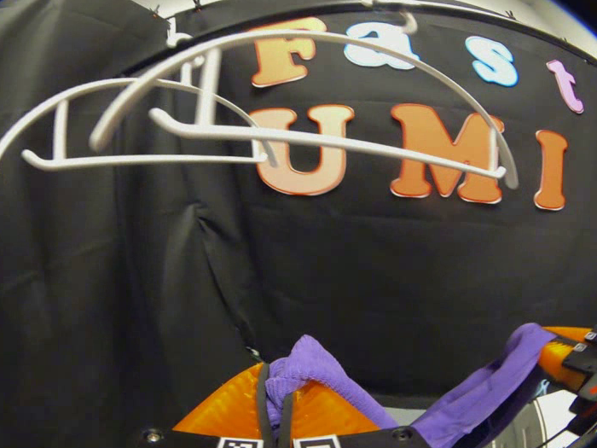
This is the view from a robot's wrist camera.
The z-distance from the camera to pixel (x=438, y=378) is 923 millimeters.
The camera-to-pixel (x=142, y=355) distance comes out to 582 millimeters.
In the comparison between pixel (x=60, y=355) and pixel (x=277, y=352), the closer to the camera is pixel (x=60, y=355).
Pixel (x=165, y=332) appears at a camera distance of 710 millimeters.
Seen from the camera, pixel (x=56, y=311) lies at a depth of 350 millimeters.
